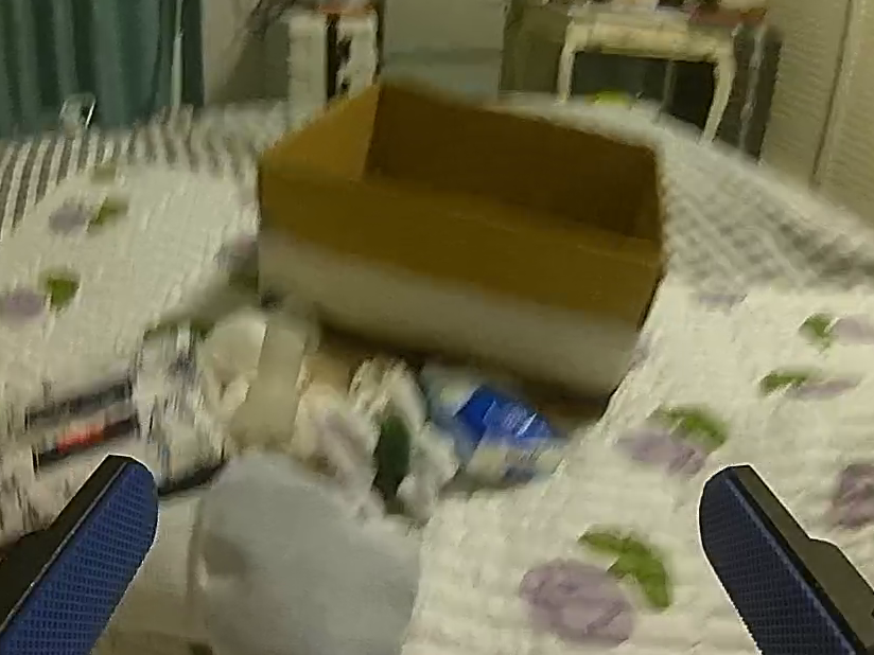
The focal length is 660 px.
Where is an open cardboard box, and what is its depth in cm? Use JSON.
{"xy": [475, 222], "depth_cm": 31.4}
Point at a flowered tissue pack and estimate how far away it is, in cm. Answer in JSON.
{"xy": [93, 423], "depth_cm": 23.6}
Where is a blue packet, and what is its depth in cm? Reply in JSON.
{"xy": [496, 412], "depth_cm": 30.7}
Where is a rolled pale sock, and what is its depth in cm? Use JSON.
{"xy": [306, 582], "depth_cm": 18.9}
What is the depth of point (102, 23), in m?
1.880
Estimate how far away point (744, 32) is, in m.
2.156
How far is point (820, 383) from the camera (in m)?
0.339
